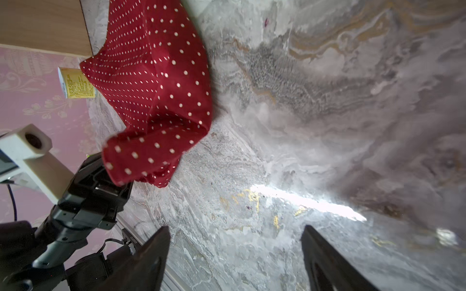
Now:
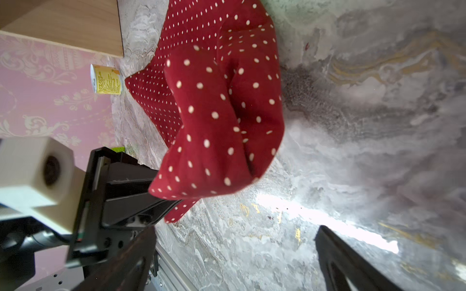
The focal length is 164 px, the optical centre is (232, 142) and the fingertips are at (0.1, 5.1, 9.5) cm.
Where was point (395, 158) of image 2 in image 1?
[359, 131]
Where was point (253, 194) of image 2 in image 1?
[231, 186]
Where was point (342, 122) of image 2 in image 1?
[306, 99]
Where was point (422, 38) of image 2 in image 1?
[376, 0]
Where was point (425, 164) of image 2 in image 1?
[388, 133]
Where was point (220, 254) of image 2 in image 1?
[206, 250]
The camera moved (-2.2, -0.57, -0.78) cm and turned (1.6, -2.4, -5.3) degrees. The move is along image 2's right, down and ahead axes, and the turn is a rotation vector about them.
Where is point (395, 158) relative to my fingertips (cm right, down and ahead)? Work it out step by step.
Same point in image 1: (359, 131)
Lens distortion: small
With the camera's turn undone = (359, 131) rotated by (-1.6, 2.4, 5.3) degrees = (371, 148)
Disparity in x = 371 − 395 = -24 px
Pixels from centre = 371 − 232 = 139 px
Depth = (focal length × move right − pixels from centre × move ahead) ÷ disparity = (164 × (-2.2) − 139 × (-0.78)) ÷ (-24) = (-360.8 − (-108.42)) ÷ (-24) = -252.38 ÷ (-24) = 10.5 cm
Right of the camera = (x − centre x) × depth ÷ focal length = (395 − 232) × 10.5 ÷ 164 = 10.4 cm
Down from the camera = (y − centre y) × depth ÷ focal length = (158 − 142) × 10.5 ÷ 164 = 1.0 cm
From the fingertips = (right, down, depth) − fingertips = (10.4, 1.0, 10.5) − (0.1, 5.1, 9.5) = (10.3, -4.1, 1.0) cm
Between the fingers? no
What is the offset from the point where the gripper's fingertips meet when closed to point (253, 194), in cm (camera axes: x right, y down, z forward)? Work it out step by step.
Same point in image 1: (231, 186)
Lens distortion: small
With the camera's turn undone = (231, 186) rotated by (-1.6, 2.4, 5.3) degrees = (234, 191)
Disparity in x = 234 − 253 = -19 px
Pixels from centre = 234 − 232 = 2 px
Depth = (focal length × move right − pixels from centre × move ahead) ÷ disparity = (164 × (-2.2) − 2 × (-0.78)) ÷ (-19) = (-360.8 − (-1.56)) ÷ (-19) = -359.24 ÷ (-19) = 18.9 cm
Right of the camera ≈ 2.4 cm
Down from the camera ≈ 5.6 cm
From the fingertips = (right, down, depth) − fingertips = (2.4, 5.6, 18.9) − (0.1, 5.1, 9.5) = (2.3, 0.5, 9.4) cm
Between the fingers? no
